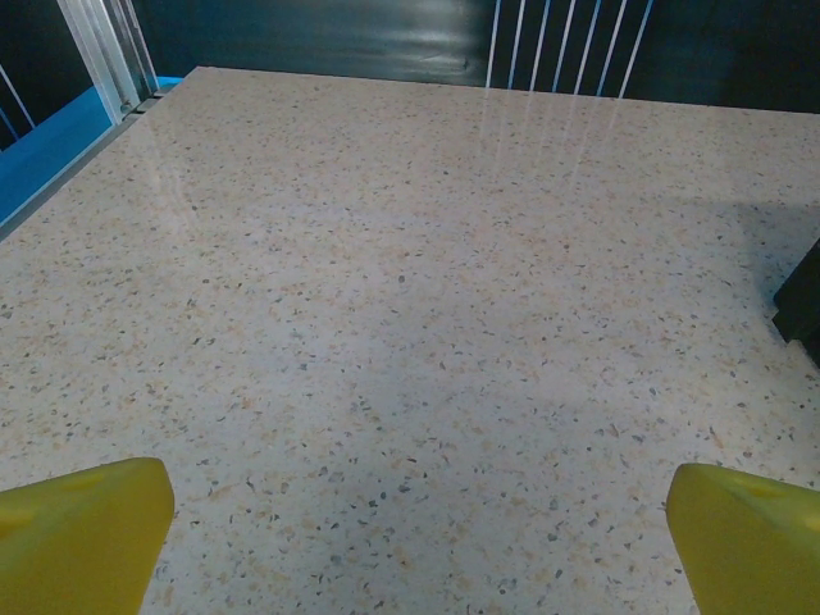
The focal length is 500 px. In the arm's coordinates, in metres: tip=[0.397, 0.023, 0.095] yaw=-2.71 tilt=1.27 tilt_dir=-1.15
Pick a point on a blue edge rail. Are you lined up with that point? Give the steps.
Blue edge rail: pixel (49, 147)
Spot straight below the gripper: (405, 614)
Error right in the picture ≈ -0.284 m
Error up in the picture ≈ 0.314 m
Picture right, in the arm's axes = (cos(yaw), sin(yaw)) = (cos(-2.71), sin(-2.71)) = (-0.908, -0.418)
Picture up, in the arm's axes = (-sin(yaw), cos(yaw)) = (0.418, -0.908)
Move = error right · picture right + error up · picture up = -0.284 · (-0.908, -0.418) + 0.314 · (0.418, -0.908) = (0.389, -0.166) m
Goal = tip + move = (0.397, 0.023) + (0.389, -0.166) = (0.786, -0.143) m
Length of the move = √(0.389² + (-0.166)²) = 0.423 m
Lined up (within 0.02 m)? 0.423 ≥ 0.02, so no
